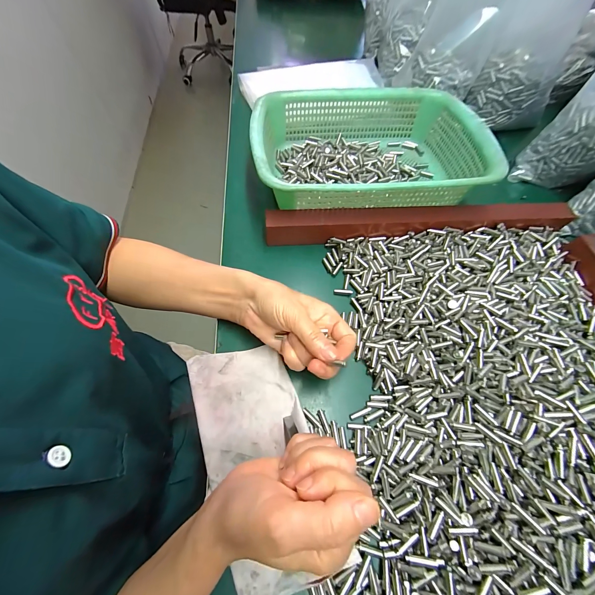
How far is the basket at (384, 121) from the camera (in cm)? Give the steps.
Endpoints: (250, 150), (500, 145)
True size ≈ 34.6 cm
Apparent size = √((500 - 250)² + (150 - 145)²) = 250 px
Focal length ≈ 270 px
Distance = focal length · true size / apparent size = 270 · 34.6 / 250 = 37.4 cm
